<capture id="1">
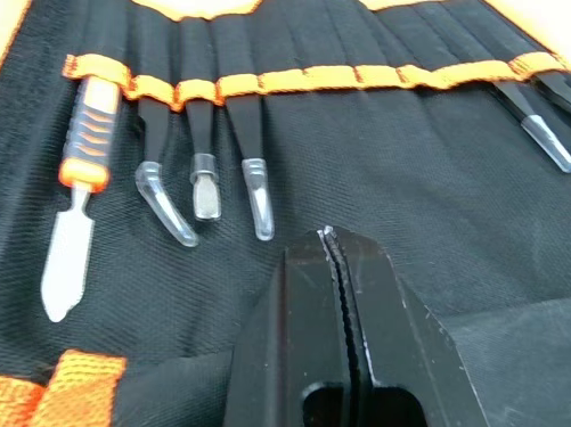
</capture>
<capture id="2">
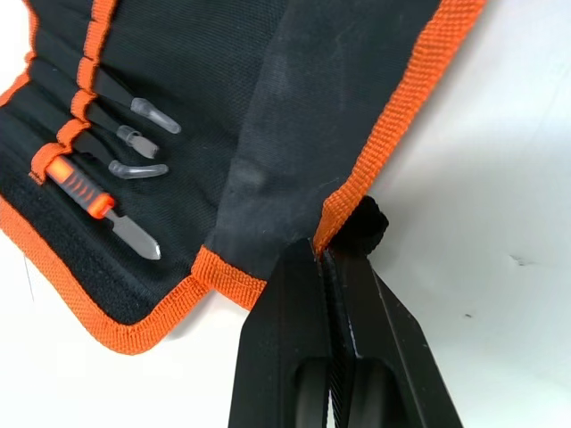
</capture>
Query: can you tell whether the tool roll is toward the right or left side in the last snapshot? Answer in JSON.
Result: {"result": "left"}
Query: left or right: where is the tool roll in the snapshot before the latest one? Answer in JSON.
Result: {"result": "right"}
